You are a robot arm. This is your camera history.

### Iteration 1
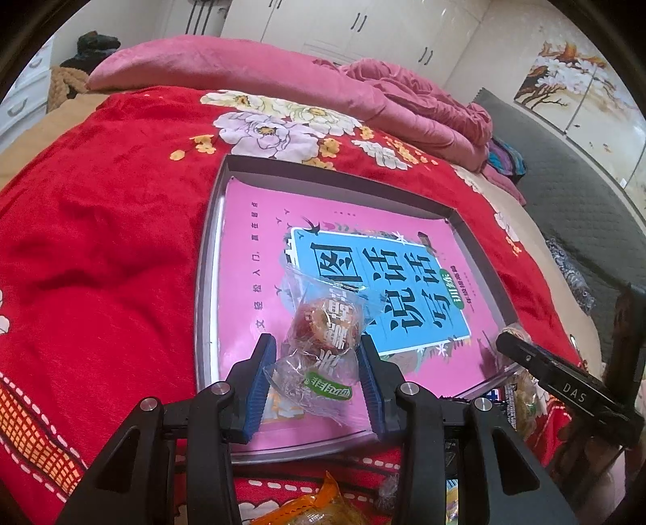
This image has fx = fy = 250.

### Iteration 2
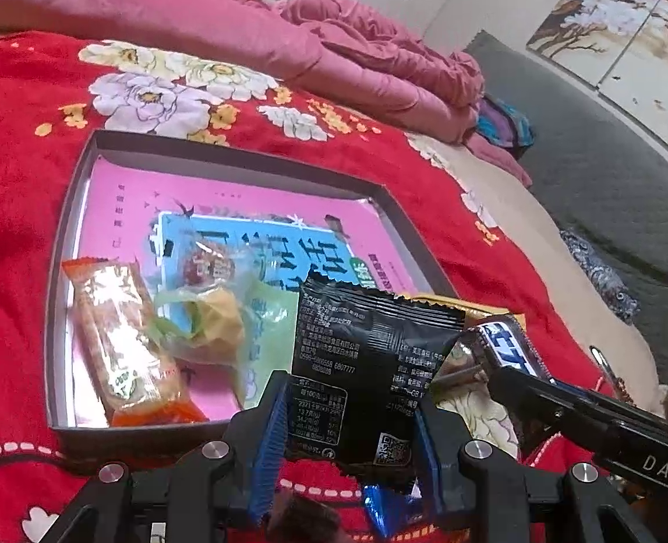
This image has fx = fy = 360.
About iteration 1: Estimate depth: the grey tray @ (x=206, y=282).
Maybe 0.13 m.
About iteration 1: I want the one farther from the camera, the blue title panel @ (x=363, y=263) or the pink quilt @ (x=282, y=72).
The pink quilt is further away.
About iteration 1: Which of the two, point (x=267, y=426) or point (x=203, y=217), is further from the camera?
Point (x=203, y=217).
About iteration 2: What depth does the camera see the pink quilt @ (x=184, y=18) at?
Close to 0.46 m.
